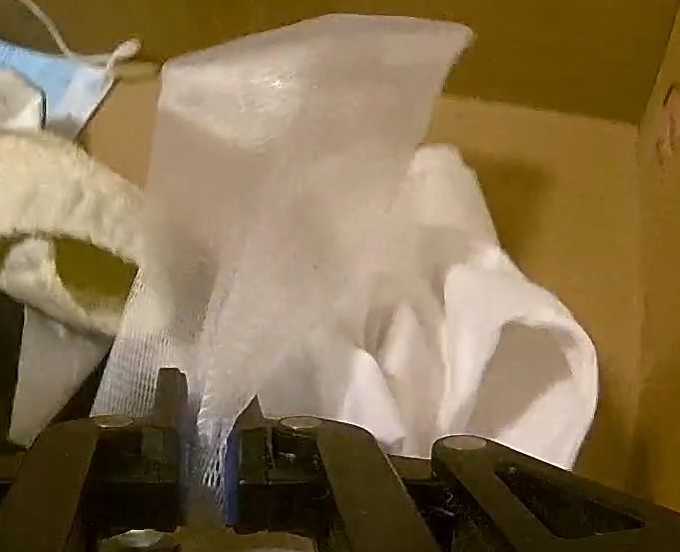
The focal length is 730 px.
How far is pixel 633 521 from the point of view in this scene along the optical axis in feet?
0.243

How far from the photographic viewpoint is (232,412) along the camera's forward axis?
0.114 meters

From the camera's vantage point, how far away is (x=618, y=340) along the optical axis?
0.226 metres

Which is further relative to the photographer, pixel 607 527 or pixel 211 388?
pixel 211 388

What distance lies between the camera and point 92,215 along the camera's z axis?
0.574 feet

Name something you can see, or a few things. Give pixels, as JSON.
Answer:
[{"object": "sheer white mesh bag", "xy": [288, 140]}]

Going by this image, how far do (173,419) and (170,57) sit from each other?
214mm

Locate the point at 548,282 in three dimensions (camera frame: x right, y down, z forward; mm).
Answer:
(68, 3, 238)

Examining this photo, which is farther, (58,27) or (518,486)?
(58,27)

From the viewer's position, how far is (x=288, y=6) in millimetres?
259

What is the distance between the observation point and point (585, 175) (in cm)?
26.0

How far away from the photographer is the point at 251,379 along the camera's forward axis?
0.122m

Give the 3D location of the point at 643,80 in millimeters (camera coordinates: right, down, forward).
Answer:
(114, -68, 252)

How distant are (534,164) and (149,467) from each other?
0.205m

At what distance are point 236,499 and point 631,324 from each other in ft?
0.563

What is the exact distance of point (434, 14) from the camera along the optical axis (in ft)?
0.820

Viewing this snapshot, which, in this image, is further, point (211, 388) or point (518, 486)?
point (211, 388)

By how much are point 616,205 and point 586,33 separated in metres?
0.061
